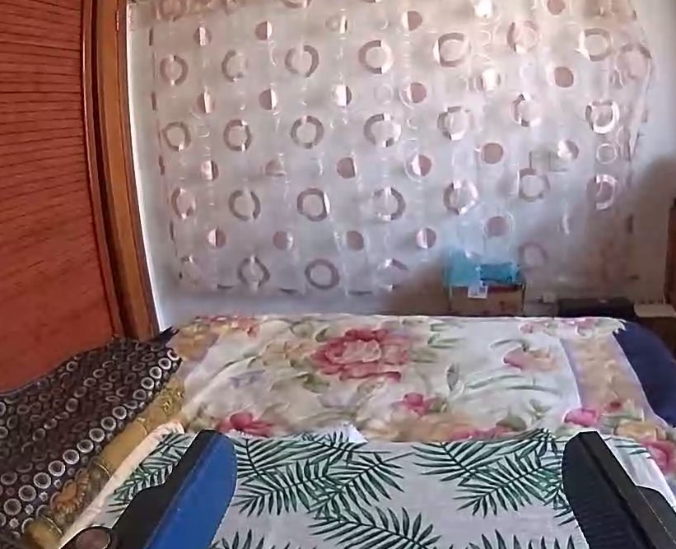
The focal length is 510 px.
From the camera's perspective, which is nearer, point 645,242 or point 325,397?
point 325,397

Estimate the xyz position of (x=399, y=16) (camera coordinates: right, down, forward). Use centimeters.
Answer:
(22.6, -106.7, 190.5)

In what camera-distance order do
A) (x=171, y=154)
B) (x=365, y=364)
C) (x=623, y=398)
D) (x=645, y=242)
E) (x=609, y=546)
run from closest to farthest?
(x=609, y=546) < (x=623, y=398) < (x=365, y=364) < (x=645, y=242) < (x=171, y=154)

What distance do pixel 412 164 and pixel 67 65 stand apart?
4.548ft

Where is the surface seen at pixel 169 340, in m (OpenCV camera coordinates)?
(-0.502, 0.188, 1.447)

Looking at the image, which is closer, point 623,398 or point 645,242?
point 623,398

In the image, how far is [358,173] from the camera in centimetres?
211.6

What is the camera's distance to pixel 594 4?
1705 mm

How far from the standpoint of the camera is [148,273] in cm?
245.2

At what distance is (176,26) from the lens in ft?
6.895

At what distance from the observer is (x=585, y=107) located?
6.000 ft

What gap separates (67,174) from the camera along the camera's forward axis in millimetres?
1216

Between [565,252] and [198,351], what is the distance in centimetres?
150.9

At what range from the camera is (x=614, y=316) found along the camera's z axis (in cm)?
188.7

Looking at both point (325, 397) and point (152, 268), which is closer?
point (325, 397)

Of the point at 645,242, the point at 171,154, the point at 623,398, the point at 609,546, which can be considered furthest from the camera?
the point at 171,154

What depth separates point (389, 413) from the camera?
3.469 feet

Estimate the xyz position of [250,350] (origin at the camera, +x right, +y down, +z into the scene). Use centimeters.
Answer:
(-24.5, 20.8, 140.5)

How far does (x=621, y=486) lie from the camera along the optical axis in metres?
0.083

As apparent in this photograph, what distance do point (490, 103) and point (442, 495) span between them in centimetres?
181.9

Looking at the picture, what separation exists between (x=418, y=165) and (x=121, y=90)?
1408mm

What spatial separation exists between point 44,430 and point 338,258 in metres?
1.838

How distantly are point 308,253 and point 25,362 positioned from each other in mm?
1388
